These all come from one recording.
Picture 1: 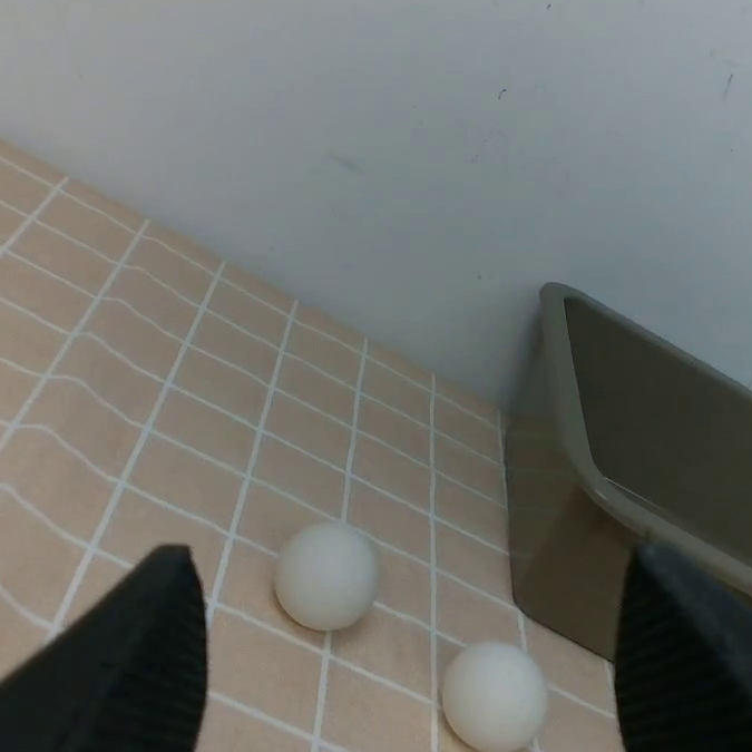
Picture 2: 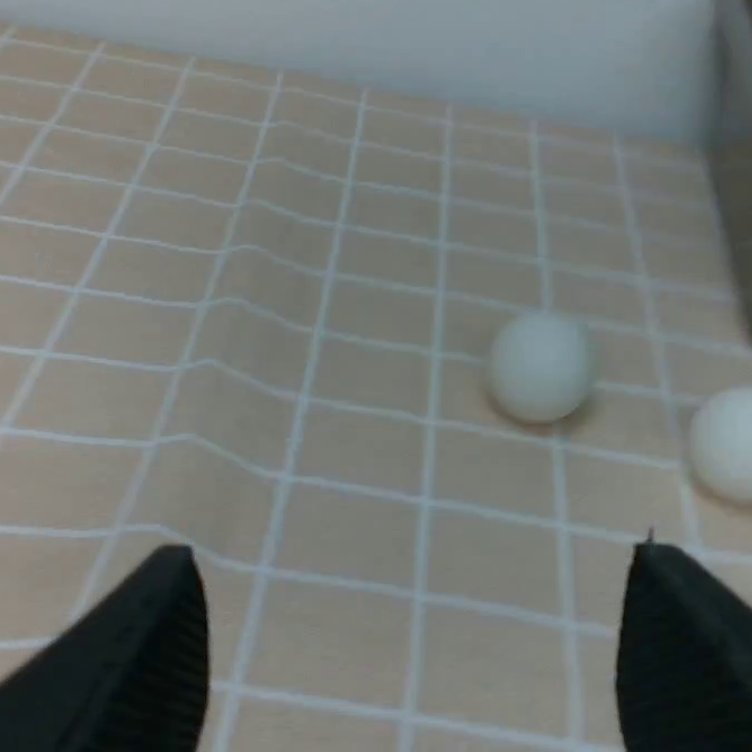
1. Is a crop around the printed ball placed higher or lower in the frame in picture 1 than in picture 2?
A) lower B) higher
A) lower
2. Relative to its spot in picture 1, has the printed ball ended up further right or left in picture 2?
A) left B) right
B) right
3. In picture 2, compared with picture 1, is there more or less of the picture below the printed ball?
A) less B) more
B) more
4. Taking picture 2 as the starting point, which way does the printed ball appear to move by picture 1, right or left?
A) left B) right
A) left
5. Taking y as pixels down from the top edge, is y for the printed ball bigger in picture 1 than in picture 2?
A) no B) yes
B) yes
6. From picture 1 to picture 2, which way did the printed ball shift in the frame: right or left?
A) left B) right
B) right
